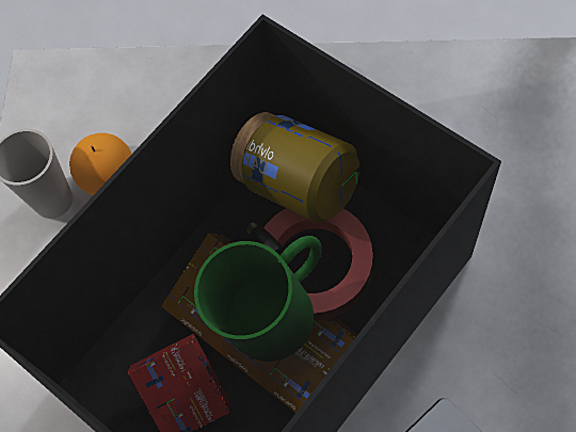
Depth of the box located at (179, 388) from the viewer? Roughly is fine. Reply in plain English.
Looks like 88 cm.

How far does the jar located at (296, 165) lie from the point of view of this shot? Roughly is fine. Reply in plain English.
It's roughly 83 cm from the lens.

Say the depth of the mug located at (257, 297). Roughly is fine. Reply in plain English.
About 86 cm from the camera.

